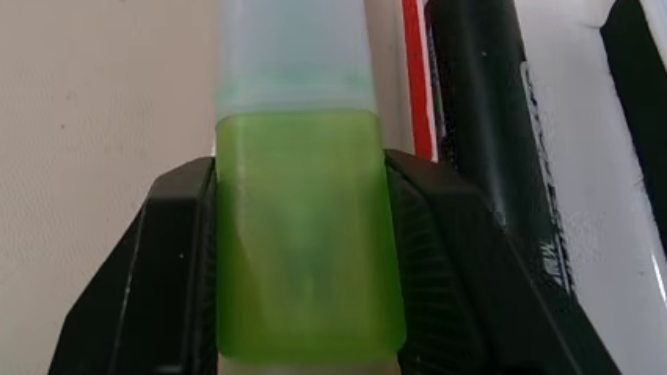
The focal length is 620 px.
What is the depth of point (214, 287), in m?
0.08
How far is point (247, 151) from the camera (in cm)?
9.0
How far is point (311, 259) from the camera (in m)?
0.08
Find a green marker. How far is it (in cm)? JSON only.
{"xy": [308, 284], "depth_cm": 8.0}
